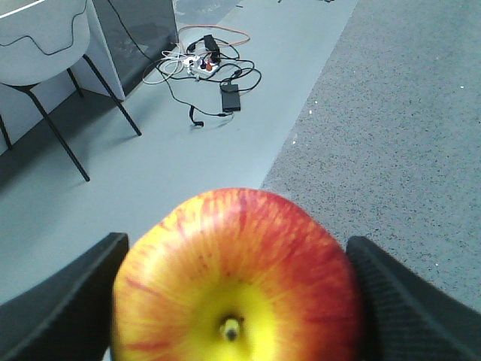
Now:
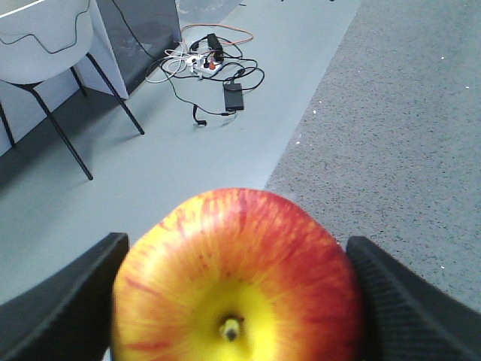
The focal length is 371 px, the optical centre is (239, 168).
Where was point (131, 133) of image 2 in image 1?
[128, 134]
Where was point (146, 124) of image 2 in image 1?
[143, 125]
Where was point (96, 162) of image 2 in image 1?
[93, 164]
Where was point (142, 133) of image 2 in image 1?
[139, 134]
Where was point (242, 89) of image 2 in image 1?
[239, 90]
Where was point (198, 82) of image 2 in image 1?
[195, 83]
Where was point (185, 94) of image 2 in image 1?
[182, 95]
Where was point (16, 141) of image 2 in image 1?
[12, 143]
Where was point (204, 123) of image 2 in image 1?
[201, 124]
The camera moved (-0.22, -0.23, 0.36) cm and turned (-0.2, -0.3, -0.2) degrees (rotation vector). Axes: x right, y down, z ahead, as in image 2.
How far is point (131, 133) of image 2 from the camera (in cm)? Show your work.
Same point in image 1: (128, 134)
Lens distortion: small
With the camera's turn undone = (128, 134) rotated by (0.2, 0.3, 0.2) degrees = (130, 132)
Shift in x = 130 - 131 = -1 px, too small to triangulate
Depth ≈ 193.3 cm
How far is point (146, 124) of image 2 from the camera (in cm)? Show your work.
Same point in image 1: (143, 125)
Lens distortion: small
With the camera's turn undone = (143, 125) rotated by (0.2, 0.3, 0.2) degrees = (145, 123)
Shift in x = 145 - 146 = -1 px, too small to triangulate
Depth ≈ 197.5 cm
